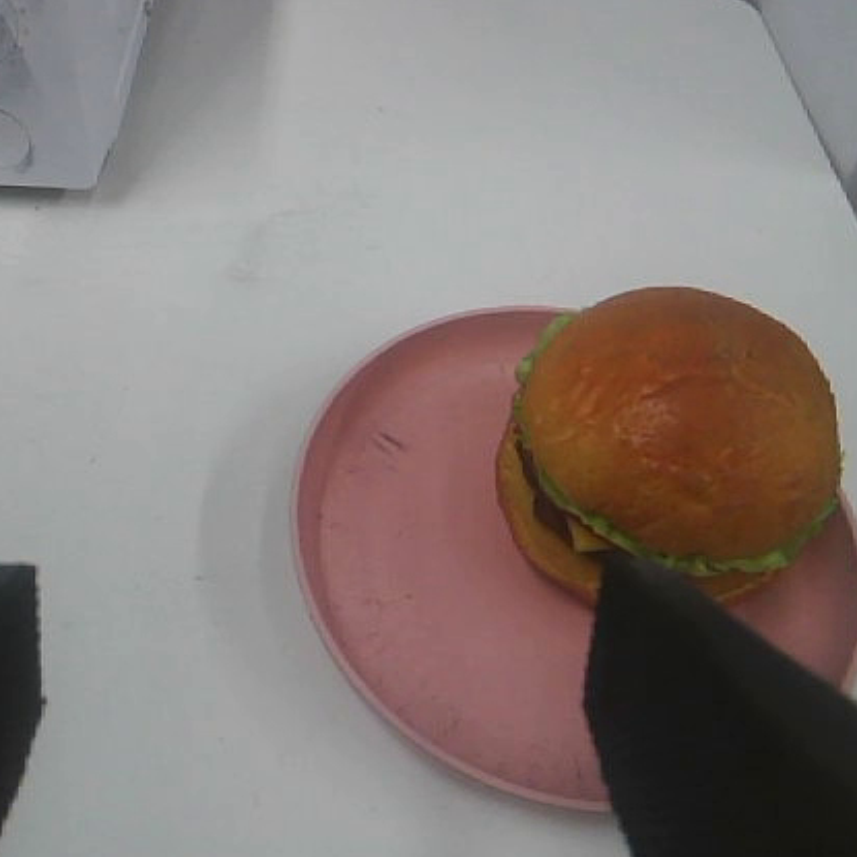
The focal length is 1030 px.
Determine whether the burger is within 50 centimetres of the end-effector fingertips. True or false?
True.
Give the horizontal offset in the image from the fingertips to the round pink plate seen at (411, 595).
Right by 4.1 centimetres.
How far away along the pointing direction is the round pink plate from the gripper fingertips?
22.8 centimetres.
